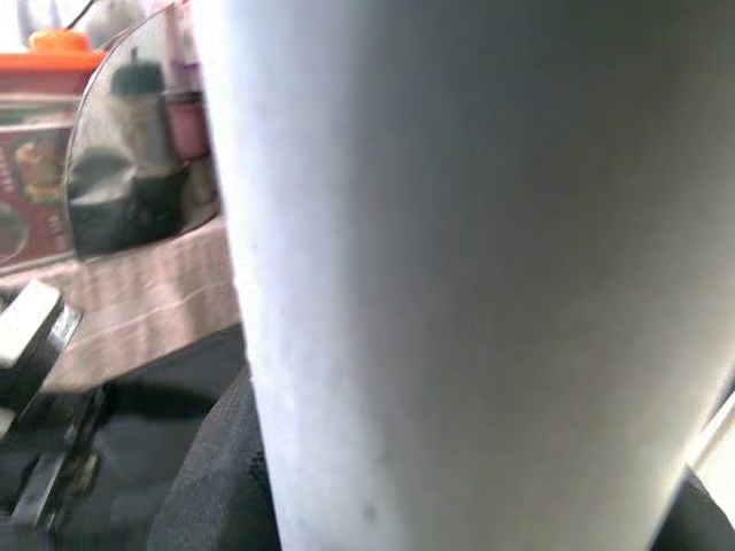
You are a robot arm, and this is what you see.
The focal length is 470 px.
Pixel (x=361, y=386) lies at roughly 5.2 cm from the camera.
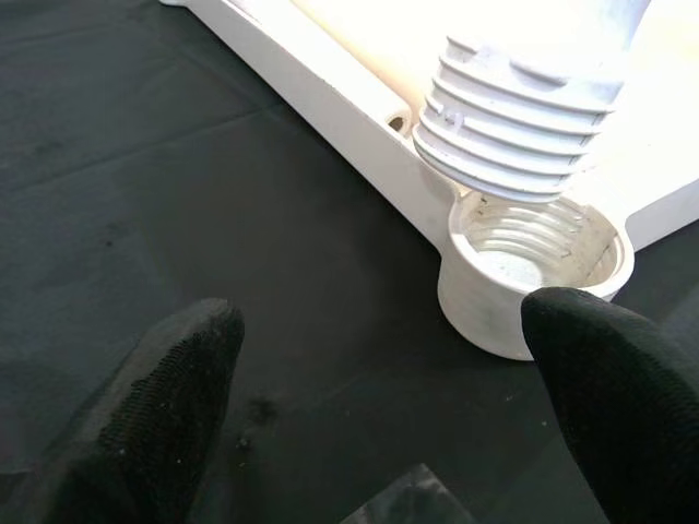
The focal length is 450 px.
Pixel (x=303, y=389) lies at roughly 15.4 cm from the camera.
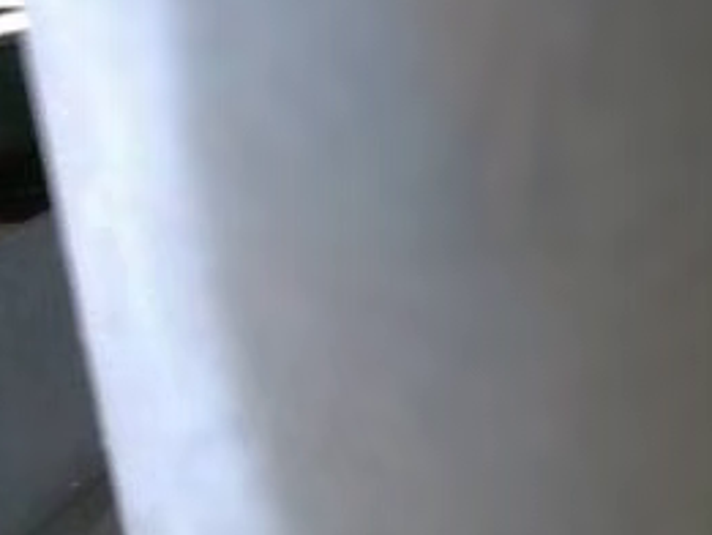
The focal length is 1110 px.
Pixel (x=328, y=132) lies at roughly 4.9 cm from the camera.
